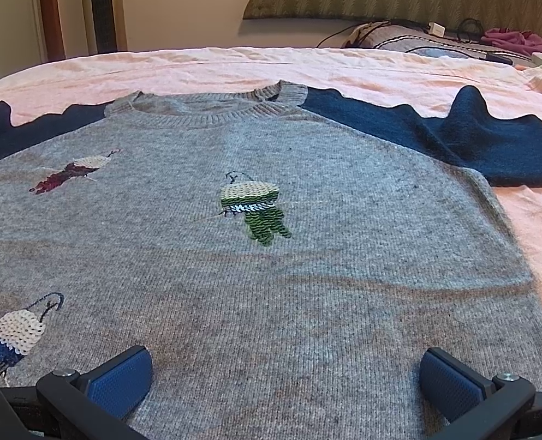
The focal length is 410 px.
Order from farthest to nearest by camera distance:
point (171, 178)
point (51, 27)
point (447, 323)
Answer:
1. point (51, 27)
2. point (171, 178)
3. point (447, 323)

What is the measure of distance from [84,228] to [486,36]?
4.758ft

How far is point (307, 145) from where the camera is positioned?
295 mm

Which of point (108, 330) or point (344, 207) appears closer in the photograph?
point (108, 330)

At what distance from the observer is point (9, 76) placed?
2.177ft

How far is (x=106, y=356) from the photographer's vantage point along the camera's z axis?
14.0cm

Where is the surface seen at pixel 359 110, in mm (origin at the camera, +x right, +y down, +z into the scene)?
(78, -99, 349)

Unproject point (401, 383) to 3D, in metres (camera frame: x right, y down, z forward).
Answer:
(0.045, 0.056, 0.128)

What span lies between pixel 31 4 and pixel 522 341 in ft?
5.51

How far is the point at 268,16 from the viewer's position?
1275mm

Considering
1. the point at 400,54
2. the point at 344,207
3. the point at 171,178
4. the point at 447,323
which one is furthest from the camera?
the point at 400,54

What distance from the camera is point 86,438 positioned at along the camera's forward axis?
2.42 inches

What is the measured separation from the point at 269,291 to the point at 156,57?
22.51 inches

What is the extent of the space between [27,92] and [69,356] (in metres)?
0.54

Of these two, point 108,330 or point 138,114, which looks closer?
point 108,330

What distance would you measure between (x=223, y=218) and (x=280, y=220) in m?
0.03

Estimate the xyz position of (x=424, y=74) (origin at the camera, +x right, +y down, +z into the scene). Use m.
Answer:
(0.201, -0.198, 0.493)

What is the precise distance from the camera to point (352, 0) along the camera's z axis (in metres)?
1.22

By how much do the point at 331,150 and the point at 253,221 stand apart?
4.10 inches

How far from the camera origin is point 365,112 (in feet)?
1.14

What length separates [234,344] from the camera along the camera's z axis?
14.6 centimetres

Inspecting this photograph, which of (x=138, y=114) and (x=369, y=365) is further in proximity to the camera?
(x=138, y=114)

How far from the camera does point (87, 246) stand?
19.8 cm
